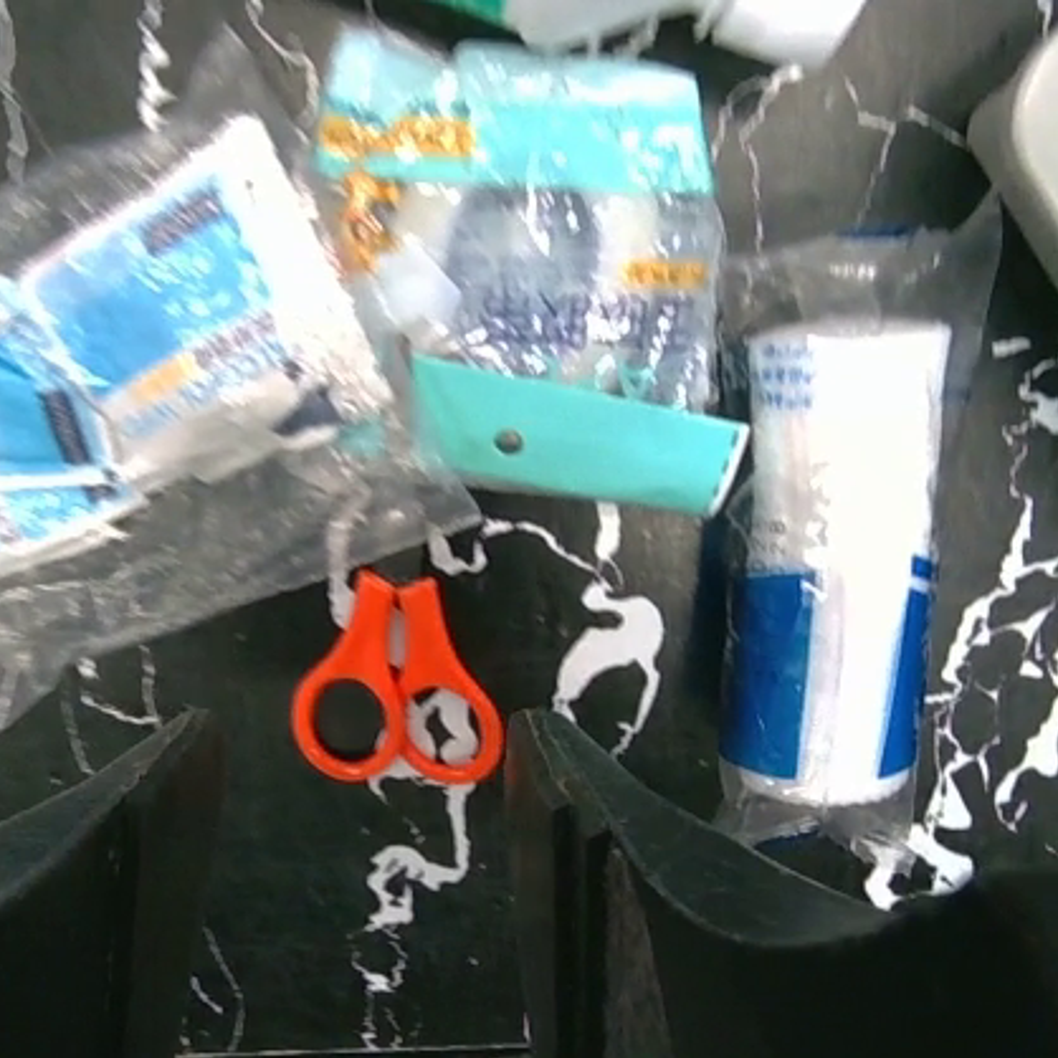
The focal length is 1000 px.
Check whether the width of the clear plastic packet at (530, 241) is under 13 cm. Yes.
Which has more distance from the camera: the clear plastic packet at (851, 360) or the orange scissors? orange scissors
